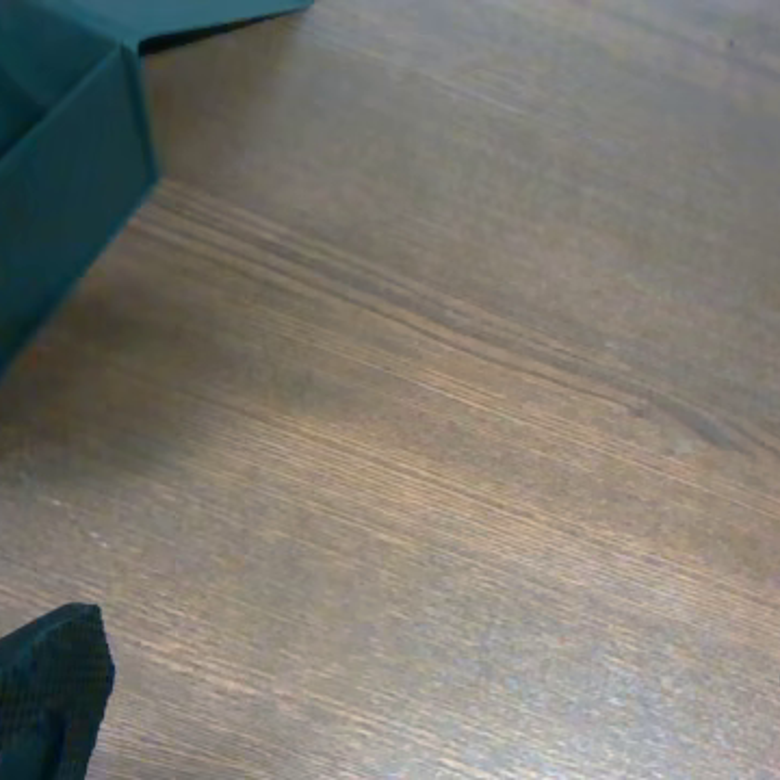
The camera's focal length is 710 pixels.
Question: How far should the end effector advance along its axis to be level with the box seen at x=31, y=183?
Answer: 20.2 centimetres

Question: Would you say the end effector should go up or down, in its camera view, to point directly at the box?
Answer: up

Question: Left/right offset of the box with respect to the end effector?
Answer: left by 16.0 centimetres

